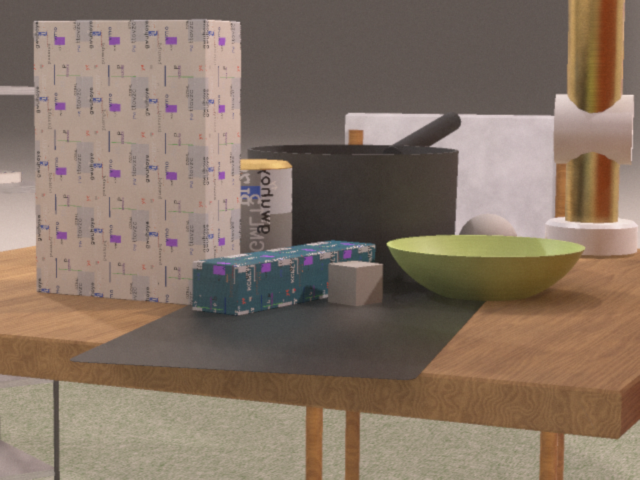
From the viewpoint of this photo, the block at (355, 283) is 1.24 m away.
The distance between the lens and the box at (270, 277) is 1.22 m.
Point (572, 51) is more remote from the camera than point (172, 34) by 0.35 m.
